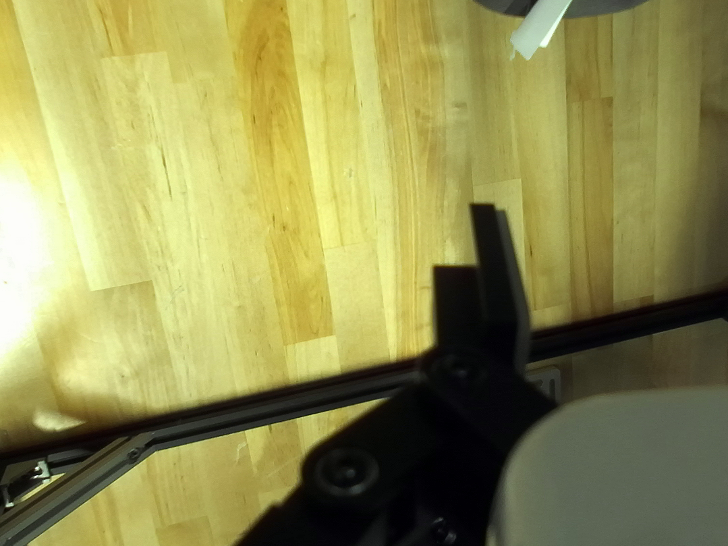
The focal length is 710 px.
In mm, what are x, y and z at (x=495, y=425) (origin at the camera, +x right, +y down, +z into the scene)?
(17, 20, 92)

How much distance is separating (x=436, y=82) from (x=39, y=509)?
1.410 feet

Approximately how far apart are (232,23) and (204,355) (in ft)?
0.841

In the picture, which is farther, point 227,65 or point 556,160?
point 556,160

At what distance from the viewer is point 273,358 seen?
1.964 feet

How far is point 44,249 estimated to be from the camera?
1.729ft

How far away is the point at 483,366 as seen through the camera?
10.2cm

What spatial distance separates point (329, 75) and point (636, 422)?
0.510 meters

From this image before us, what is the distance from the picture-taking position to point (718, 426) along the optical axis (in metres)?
0.072

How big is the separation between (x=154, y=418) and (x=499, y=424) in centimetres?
53.8

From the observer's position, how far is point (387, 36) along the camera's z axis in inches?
21.87

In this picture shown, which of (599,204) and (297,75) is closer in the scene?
(297,75)

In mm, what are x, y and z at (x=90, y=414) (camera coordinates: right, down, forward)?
(-214, 111, 570)

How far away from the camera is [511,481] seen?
0.240 ft

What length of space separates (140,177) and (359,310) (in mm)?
205

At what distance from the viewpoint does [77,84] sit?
0.501 m

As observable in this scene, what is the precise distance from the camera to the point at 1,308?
53.1 centimetres

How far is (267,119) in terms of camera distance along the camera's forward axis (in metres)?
0.547

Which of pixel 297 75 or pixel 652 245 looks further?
pixel 652 245

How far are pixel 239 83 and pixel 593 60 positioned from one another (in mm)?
300

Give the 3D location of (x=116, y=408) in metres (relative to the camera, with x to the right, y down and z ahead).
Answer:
(-0.195, 0.107, 0.575)
